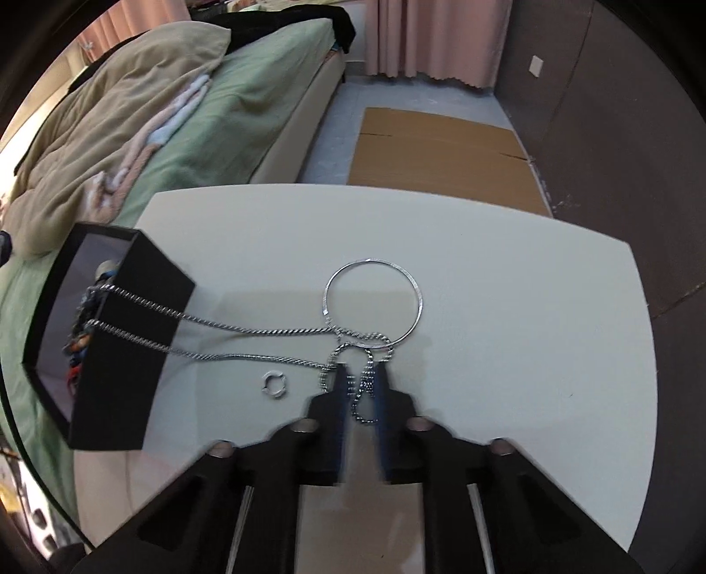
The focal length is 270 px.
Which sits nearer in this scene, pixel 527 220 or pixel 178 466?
pixel 178 466

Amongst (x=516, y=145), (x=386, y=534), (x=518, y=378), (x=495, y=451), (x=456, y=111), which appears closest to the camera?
(x=495, y=451)

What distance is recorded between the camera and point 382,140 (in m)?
0.855

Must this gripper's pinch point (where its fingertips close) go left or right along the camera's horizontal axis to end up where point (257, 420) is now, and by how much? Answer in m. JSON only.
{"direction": "left", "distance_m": 0.051}

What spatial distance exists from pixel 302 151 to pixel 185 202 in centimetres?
57.6

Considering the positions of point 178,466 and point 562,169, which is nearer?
point 178,466

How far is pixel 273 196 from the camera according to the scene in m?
0.175

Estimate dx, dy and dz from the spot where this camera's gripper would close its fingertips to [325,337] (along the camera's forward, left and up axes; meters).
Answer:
(0.007, 0.017, 0.020)

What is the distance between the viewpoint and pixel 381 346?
0.133 m

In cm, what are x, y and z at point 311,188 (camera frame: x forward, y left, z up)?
(17.6, 3.2, 8.0)

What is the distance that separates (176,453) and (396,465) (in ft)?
0.423

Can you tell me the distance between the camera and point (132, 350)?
4.17 inches

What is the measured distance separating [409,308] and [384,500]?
0.099 meters

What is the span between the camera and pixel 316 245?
15.7cm

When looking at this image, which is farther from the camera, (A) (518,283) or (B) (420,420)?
(A) (518,283)

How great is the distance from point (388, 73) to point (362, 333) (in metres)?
1.482

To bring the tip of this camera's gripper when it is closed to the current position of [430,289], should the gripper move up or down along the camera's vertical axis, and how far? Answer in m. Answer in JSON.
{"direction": "up", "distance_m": 0.044}

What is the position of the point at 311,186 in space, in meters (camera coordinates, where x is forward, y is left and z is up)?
(0.177, 0.032, 0.083)

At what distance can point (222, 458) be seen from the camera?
0.200ft

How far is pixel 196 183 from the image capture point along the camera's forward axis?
269 mm

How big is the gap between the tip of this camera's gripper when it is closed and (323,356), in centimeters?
2.1

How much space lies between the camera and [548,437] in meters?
0.107

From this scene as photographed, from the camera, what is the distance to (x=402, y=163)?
0.801m

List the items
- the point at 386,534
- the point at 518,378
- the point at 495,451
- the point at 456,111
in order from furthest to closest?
the point at 456,111 → the point at 518,378 → the point at 386,534 → the point at 495,451

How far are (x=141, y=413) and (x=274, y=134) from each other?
53.5cm

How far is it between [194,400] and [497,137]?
1.248 metres

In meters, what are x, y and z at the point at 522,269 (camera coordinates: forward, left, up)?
(0.145, -0.102, 0.021)
